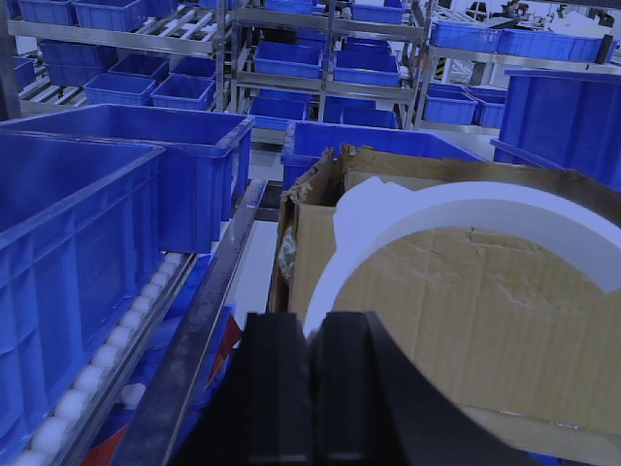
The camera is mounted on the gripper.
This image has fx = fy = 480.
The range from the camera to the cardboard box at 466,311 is 13 inches.
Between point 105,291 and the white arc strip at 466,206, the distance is 17 inches.
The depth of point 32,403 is 15 inches.
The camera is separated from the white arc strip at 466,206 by 6 inches.
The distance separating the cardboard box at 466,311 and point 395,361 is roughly 11 inches.
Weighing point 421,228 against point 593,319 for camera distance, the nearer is point 421,228.
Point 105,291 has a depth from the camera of 20 inches.
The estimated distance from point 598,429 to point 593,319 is 3 inches.
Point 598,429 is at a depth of 14 inches.
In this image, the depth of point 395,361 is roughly 4 inches.
